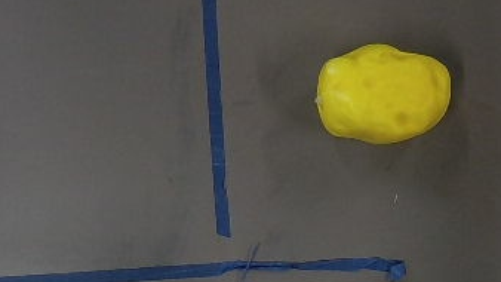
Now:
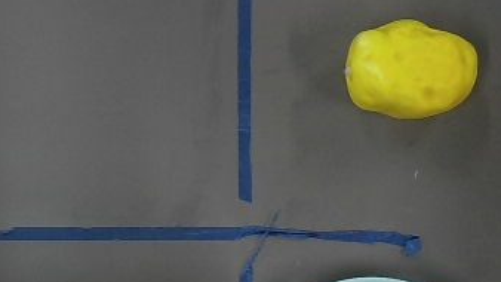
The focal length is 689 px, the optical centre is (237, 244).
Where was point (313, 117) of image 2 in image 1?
[287, 147]
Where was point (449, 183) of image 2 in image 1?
[431, 205]
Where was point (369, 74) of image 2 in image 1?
[340, 103]
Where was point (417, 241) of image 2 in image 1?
[401, 265]
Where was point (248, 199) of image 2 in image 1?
[226, 234]
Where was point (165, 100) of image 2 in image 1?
[135, 139]
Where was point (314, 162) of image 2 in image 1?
[291, 192]
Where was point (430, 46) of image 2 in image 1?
[399, 71]
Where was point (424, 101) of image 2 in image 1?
[398, 126]
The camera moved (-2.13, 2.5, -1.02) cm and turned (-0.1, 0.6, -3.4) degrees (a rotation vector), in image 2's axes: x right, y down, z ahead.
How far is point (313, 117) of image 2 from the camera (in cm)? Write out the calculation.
In image 1: (287, 147)
Lens distortion: small
Without the rotation = (287, 147) rotated by (0.1, -0.6, 3.4) degrees = (285, 149)
Disparity in y = 149 − 117 = 32 px
Pixels from centre = 149 − 244 = -95 px
Depth = (focal length × move down − pixels from centre × move ahead) ÷ disparity = (689 × 2.5 − (-95) × (-1.02)) ÷ 32 = (1722.5 − 96.9) ÷ 32 = 1625.6 ÷ 32 = 50.8 cm
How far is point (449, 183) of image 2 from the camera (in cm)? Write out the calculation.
In image 1: (431, 205)
Lens distortion: small
Without the rotation = (431, 205) rotated by (0.1, -0.6, 3.4) degrees = (425, 215)
Disparity in y = 215 − 183 = 32 px
Pixels from centre = 215 − 244 = -29 px
Depth = (focal length × move down − pixels from centre × move ahead) ÷ disparity = (689 × 2.5 − (-29) × (-1.02)) ÷ 32 = (1722.5 − 29.58) ÷ 32 = 1692.92 ÷ 32 = 52.9 cm
